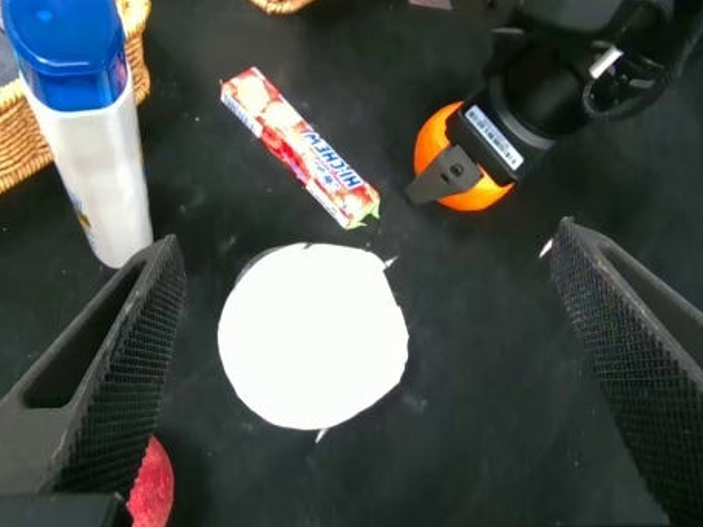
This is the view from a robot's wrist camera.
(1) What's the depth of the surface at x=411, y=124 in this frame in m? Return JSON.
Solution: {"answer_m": 0.383}
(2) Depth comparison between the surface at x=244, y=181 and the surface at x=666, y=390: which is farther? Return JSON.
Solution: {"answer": "surface at x=244, y=181"}
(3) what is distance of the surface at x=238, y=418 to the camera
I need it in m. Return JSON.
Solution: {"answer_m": 0.272}
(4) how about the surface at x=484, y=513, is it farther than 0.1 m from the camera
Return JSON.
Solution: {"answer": true}
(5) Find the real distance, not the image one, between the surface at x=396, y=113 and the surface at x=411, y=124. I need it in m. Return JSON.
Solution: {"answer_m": 0.014}
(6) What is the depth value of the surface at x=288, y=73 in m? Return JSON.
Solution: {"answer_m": 0.364}
